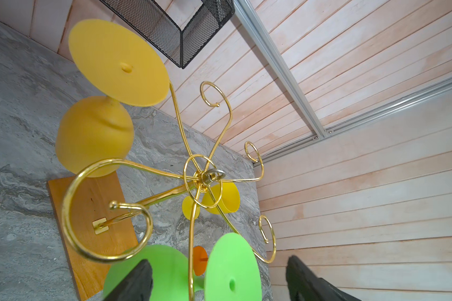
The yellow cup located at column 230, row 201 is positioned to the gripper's right.
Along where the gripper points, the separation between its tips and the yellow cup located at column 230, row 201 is 35 cm.
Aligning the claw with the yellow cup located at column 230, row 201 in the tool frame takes 3 cm to the right and 23 cm down.
